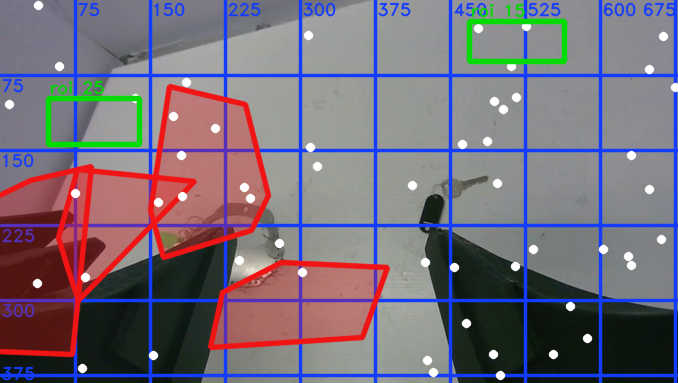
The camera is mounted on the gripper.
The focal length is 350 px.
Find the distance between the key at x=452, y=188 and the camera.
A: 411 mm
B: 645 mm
A
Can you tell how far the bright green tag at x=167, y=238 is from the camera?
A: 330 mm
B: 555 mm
B
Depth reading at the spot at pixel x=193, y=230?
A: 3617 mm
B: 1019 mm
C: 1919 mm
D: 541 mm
D
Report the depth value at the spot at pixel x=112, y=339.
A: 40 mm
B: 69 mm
B
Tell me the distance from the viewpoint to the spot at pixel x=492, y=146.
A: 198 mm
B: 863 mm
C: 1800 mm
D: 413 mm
D
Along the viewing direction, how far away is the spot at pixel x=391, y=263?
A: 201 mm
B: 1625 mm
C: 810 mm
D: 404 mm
D
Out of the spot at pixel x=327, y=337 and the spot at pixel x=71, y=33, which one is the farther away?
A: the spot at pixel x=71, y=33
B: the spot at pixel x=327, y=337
A
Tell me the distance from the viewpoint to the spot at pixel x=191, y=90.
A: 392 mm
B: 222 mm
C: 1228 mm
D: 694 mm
D
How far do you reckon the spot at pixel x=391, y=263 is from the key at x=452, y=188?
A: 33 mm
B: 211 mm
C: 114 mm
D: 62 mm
C
